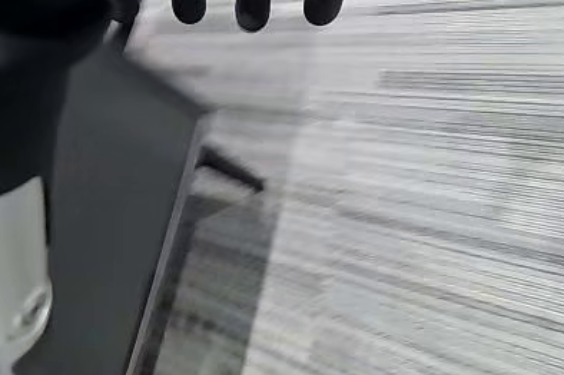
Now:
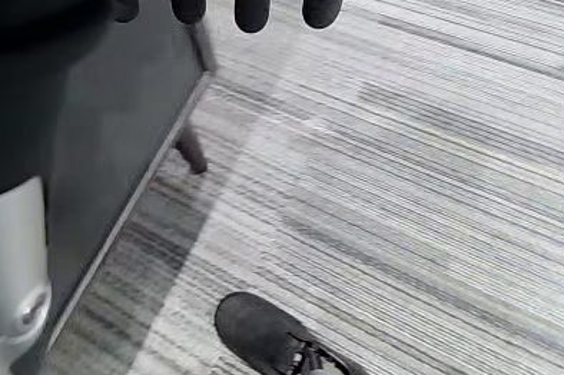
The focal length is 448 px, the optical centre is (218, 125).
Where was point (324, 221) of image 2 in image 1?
[375, 206]
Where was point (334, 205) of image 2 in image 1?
[380, 190]
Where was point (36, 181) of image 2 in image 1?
on the gripper
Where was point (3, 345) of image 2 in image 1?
on the gripper
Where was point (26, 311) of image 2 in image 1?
on the gripper
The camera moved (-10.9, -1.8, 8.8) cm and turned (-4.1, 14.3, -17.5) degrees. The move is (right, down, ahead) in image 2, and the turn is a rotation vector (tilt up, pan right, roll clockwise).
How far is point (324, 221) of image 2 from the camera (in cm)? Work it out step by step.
Same point in image 1: (375, 206)
Lens distortion: small
Corrected for the turn = (375, 206) rotated by (4.1, -14.3, 17.5) degrees = (233, 195)
Shift in x = 233 - 324 = -91 px
Pixels from centre = 233 - 218 = 15 px
Depth = (focal length × move right - pixels from centre × move ahead) / shift = (448 × (-10.9) - 15 × 8.8) / (-91) = (-4883.2 - 132) / (-91) = -5015.2 / (-91) = 55.1 cm
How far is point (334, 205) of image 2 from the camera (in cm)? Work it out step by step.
Same point in image 1: (380, 190)
Lens distortion: small
Corrected for the turn = (380, 190) rotated by (4.1, -14.3, 17.5) degrees = (242, 182)
Shift in x = 242 - 334 = -92 px
Pixels from centre = 242 - 218 = 24 px
Depth = (focal length × move right - pixels from centre × move ahead) / shift = (448 × (-10.9) - 24 × 8.8) / (-92) = (-4883.2 - 211.2) / (-92) = -5094.4 / (-92) = 55.4 cm
